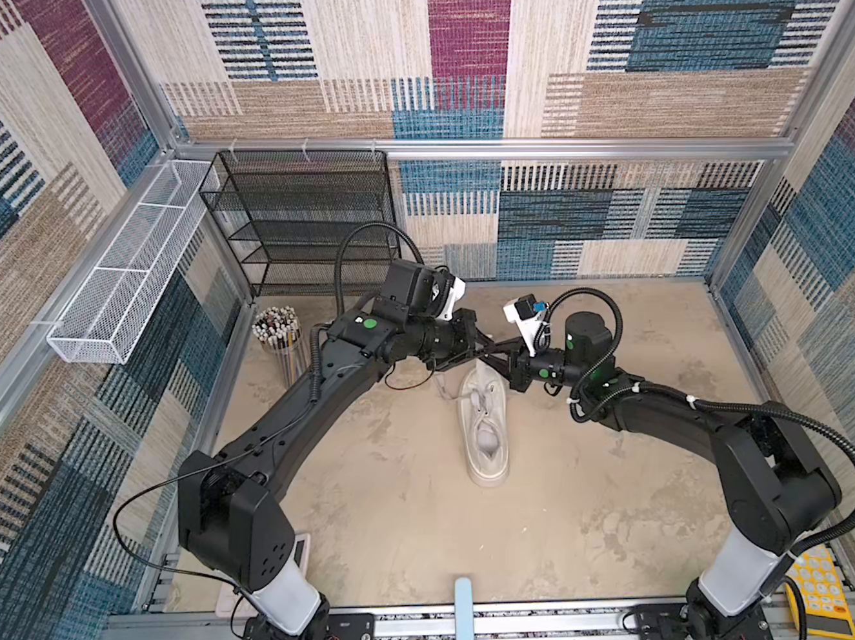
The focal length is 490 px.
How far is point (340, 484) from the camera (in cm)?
90.6
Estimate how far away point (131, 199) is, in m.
0.826
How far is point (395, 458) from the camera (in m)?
0.938
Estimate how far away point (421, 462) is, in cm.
93.4
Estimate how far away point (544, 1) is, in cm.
77.7
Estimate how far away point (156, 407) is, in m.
0.906
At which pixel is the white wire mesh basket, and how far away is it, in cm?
(110, 308), 73.0 cm
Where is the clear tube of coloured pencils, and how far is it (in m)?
(271, 325), 0.906 m
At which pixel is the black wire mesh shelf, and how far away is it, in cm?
(288, 218), 109.9 cm
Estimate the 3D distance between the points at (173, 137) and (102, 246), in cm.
28.8
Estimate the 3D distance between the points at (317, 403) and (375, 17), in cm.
64.6
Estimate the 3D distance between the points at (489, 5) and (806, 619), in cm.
105.7
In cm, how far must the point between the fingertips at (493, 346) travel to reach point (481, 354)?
4.7
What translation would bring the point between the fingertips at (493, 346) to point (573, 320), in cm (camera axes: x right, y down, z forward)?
11.6, -4.0, -5.4
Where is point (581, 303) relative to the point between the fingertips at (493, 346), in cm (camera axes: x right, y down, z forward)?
13.0, -6.6, -4.3
